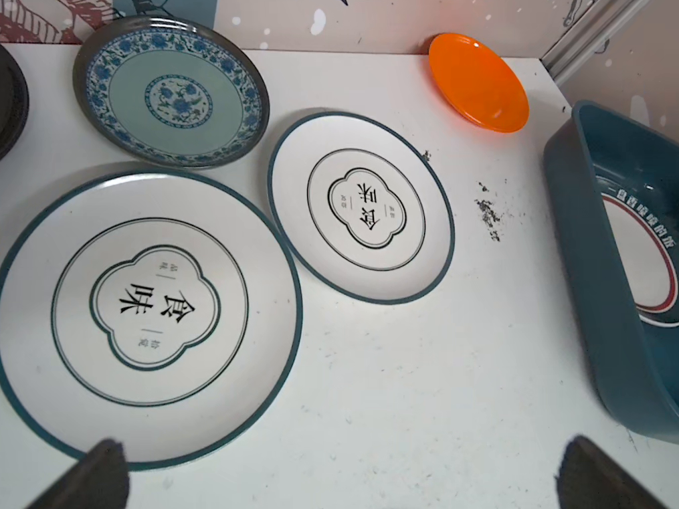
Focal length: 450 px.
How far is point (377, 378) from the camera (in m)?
0.338
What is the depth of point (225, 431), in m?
0.272
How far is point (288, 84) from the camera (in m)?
0.451
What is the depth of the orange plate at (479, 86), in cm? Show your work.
Real size ≈ 15.1 cm
Edge pixels: (434, 39), (522, 127)
Apparent size = √((522 - 434)² + (127 - 39)²) = 124 px
Distance from the camera = focal length · real size / apparent size = 450 · 15.1 / 124 = 54.8 cm
